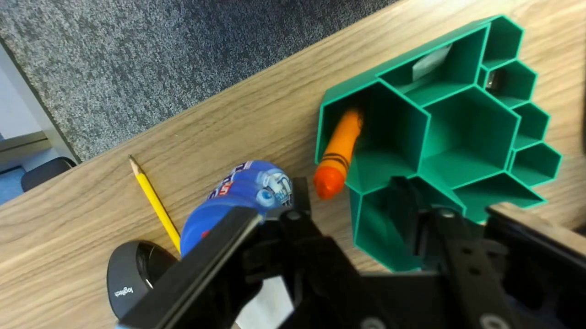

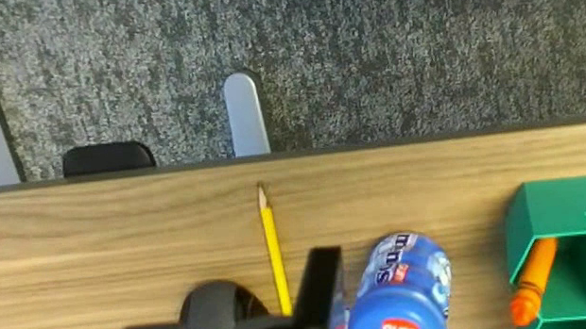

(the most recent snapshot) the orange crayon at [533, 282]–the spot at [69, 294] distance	35.3 cm
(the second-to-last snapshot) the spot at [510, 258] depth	11.4 cm
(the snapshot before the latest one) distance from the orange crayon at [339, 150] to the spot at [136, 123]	109.2 cm
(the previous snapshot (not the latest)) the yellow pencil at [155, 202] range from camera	29.4 cm
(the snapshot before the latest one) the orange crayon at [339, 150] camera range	17.2 cm
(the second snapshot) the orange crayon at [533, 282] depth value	35.6 cm
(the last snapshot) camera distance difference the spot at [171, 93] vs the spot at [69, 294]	76.8 cm
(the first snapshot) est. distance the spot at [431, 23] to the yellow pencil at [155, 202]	25.9 cm
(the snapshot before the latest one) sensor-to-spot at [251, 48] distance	98.6 cm
